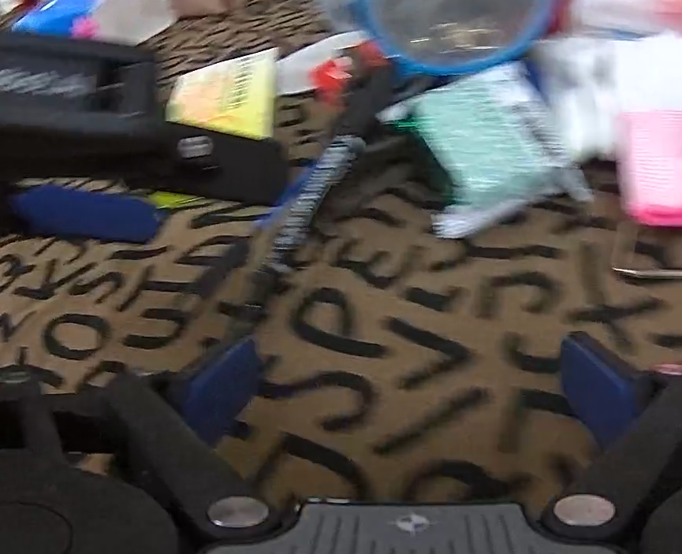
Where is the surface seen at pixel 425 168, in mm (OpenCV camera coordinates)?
(35, -45, 238)

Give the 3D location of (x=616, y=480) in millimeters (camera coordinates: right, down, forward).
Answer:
(32, 25, 62)

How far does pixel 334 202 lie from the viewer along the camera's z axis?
0.26 m

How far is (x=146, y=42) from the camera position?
1.632 feet

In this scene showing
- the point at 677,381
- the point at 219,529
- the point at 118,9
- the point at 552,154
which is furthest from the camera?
the point at 118,9

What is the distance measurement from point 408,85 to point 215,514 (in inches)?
9.13

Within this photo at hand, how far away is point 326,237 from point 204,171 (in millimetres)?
108

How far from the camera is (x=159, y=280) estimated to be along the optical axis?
0.824ft

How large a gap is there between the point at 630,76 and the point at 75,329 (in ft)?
0.88

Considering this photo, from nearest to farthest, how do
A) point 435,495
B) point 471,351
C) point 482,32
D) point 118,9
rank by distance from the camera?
point 435,495, point 471,351, point 482,32, point 118,9

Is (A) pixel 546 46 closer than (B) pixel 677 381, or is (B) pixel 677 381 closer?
(B) pixel 677 381

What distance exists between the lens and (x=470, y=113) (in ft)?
0.75

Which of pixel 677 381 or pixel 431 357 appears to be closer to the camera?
pixel 677 381

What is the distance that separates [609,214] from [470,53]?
100mm

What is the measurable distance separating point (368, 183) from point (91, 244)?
0.14 m

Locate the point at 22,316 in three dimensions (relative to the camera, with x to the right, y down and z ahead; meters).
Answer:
(-0.152, 0.023, 0.251)

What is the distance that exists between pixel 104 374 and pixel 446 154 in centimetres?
15.8

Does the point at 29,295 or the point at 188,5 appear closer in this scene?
the point at 29,295

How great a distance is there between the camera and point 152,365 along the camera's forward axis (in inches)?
8.38

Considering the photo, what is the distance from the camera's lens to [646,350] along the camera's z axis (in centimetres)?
17.1

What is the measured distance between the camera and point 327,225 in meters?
0.25

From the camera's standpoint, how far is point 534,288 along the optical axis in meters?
0.20

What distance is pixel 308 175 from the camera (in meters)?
0.23
